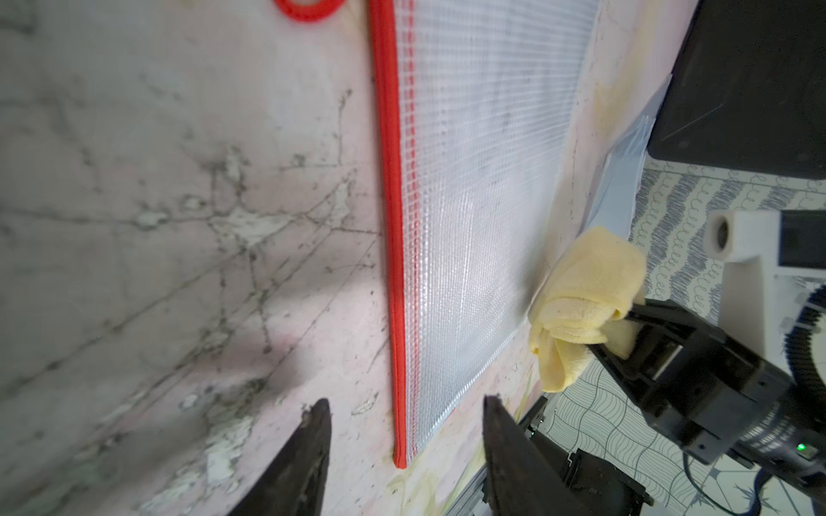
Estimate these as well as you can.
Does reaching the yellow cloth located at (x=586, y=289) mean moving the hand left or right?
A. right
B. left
A

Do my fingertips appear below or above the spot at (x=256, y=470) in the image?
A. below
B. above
B

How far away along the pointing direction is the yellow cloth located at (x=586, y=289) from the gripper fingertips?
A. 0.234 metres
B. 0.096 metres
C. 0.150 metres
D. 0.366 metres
B

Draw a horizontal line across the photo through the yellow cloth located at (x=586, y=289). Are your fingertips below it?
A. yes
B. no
A

